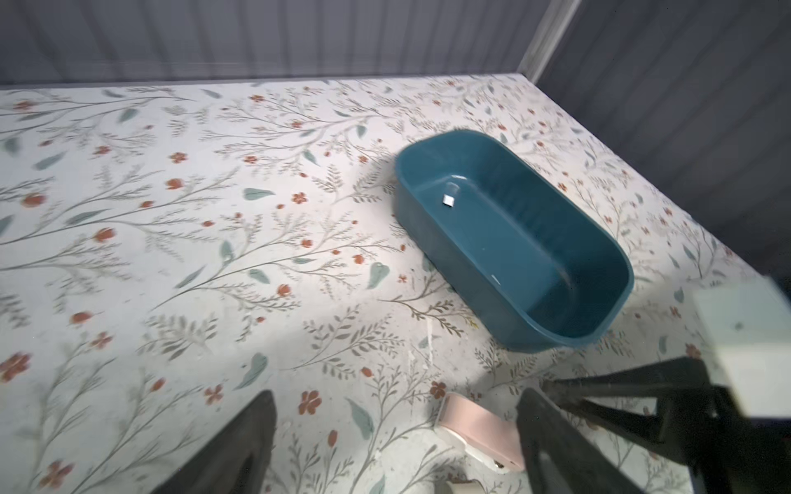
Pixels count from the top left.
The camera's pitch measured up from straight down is 38 deg.
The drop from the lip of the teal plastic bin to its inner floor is 6.3 cm.
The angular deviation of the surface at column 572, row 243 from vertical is 5 deg.
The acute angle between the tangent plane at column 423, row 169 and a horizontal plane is 83 deg.
